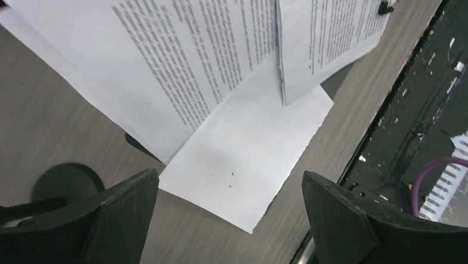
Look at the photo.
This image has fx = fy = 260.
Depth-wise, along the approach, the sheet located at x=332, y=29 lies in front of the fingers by 7 in.
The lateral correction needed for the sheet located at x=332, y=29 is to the right.
